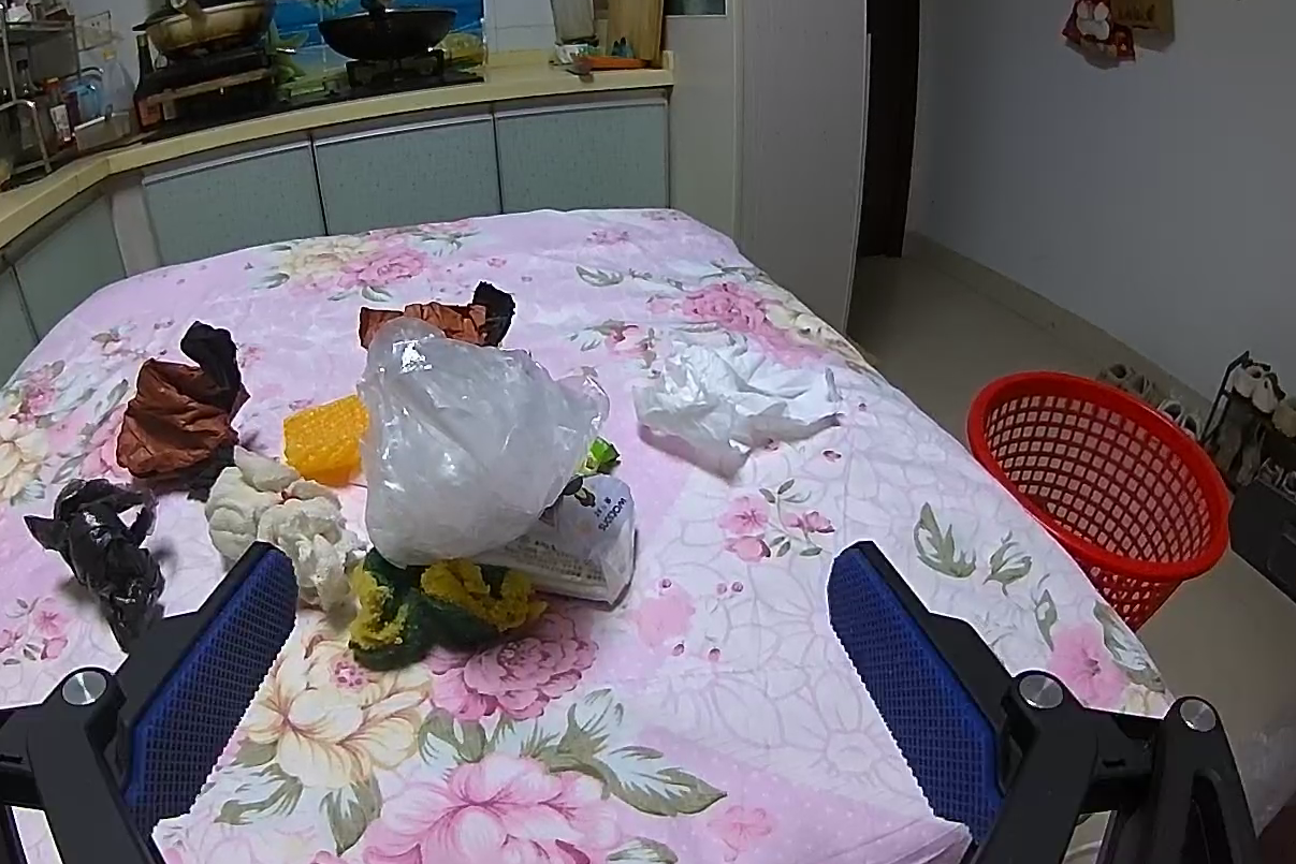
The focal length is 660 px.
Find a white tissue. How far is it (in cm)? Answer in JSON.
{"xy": [710, 404], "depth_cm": 32.1}
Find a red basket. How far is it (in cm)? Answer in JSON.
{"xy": [1109, 477], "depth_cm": 36.8}
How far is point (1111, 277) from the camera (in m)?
1.540
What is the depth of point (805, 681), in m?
0.202
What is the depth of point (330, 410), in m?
0.348
